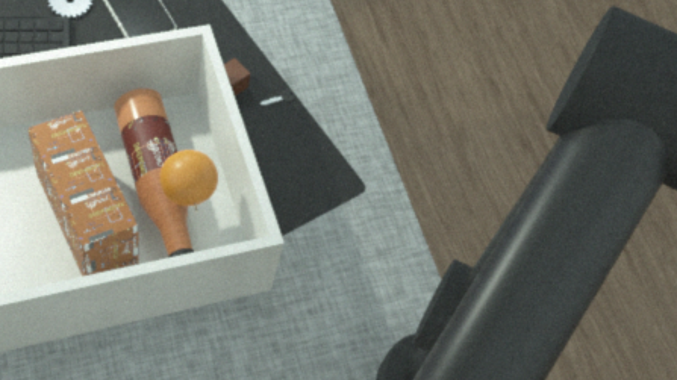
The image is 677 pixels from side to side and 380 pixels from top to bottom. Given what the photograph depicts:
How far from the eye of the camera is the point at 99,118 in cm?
118.2

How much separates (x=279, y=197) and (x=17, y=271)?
0.324m

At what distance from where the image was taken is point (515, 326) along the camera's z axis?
1.938ft

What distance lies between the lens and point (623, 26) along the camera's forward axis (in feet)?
2.048

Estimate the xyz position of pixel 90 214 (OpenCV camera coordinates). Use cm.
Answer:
(-26.4, 2.6, 100.1)

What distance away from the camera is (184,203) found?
1.051 m

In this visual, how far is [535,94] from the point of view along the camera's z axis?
2287 millimetres

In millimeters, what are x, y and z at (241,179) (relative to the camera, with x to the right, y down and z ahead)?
(-111, -12, 1086)

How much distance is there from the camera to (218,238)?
112.7 centimetres

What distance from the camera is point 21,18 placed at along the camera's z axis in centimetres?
122.5

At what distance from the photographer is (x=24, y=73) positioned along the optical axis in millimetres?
1079

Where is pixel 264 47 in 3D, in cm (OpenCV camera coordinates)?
(-10.0, -19.1, 128.7)

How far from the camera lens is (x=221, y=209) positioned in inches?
45.16
